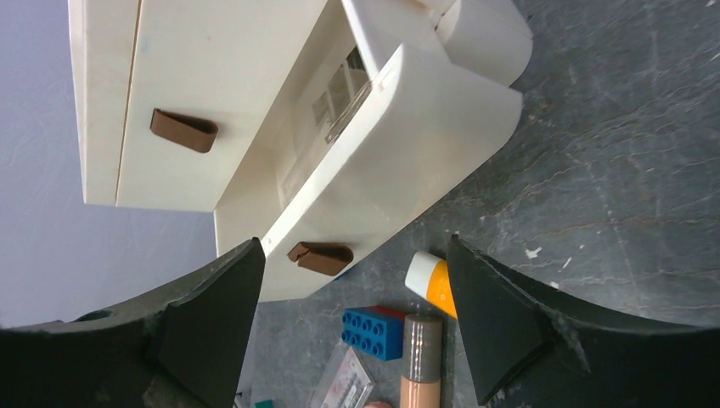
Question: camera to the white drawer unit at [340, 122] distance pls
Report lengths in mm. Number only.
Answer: 279

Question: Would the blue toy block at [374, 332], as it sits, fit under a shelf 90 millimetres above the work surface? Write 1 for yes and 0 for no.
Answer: 1

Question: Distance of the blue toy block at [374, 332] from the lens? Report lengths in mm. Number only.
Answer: 304

